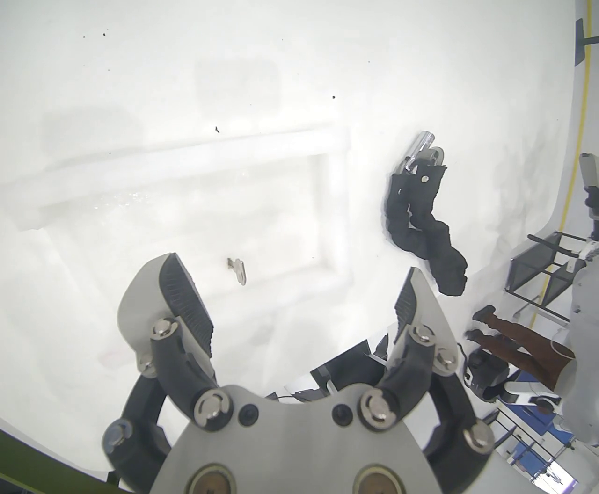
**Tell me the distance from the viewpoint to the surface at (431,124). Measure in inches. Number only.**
10.5

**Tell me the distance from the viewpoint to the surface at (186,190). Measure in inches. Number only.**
7.5

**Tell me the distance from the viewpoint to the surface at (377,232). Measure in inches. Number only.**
11.8

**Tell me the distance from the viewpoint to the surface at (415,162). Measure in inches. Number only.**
10.1

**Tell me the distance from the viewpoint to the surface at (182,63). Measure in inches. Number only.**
6.6

